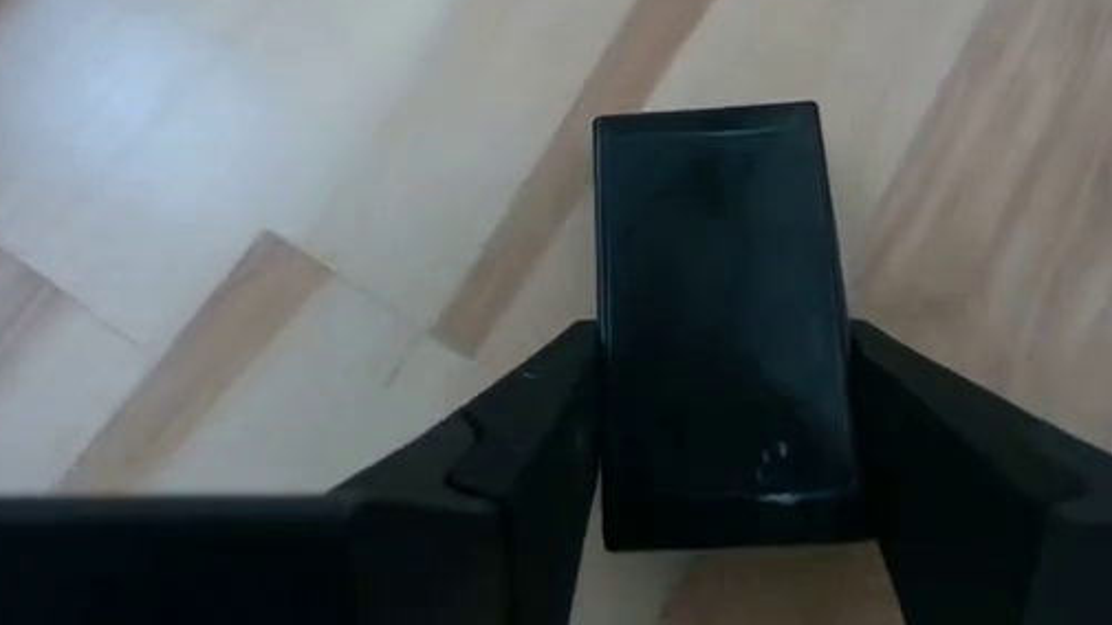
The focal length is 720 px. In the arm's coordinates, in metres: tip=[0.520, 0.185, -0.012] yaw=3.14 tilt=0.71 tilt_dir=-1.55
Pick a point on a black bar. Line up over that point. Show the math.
Black bar: at (721, 322)
Where the gripper would land: (723, 354)
Error right in the picture: about -0.001 m
Error up in the picture: about 0.000 m
Picture right, in the arm's axes = (cos(yaw), sin(yaw)) = (cos(3.14), sin(3.14)) = (-1.000, 0.002)
Picture up, in the arm's axes = (-sin(yaw), cos(yaw)) = (-0.002, -1.000)
Move = error right * picture right + error up * picture up = -0.001 * (-1.000, 0.002) + 0.000 * (-0.002, -1.000) = (0.001, 0.000) m
Target = tip + move = (0.520, 0.185) + (0.001, 0.000) = (0.521, 0.185) m
Distance to move = sqrt(0.001^2 + 0.000^2) = 0.001 m
Lined up to begin with (within 0.02 m)? 0.001 < 0.02, so yes
